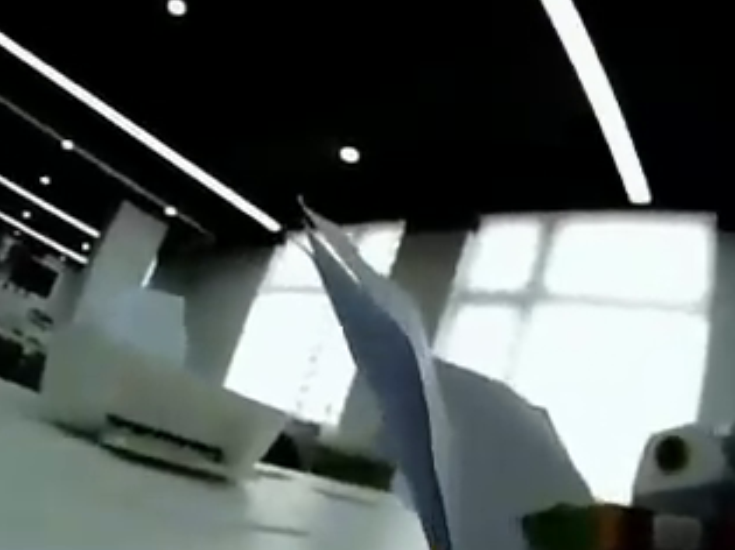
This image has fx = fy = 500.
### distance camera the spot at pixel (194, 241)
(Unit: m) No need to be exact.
6.72 m

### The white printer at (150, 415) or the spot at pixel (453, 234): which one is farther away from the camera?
the spot at pixel (453, 234)

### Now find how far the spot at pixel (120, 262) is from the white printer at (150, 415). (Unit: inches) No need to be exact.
211 in

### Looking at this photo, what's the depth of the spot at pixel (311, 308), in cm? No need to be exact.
434 cm

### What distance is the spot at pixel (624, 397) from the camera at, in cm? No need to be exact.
228 cm

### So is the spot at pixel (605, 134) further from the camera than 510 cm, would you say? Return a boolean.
false

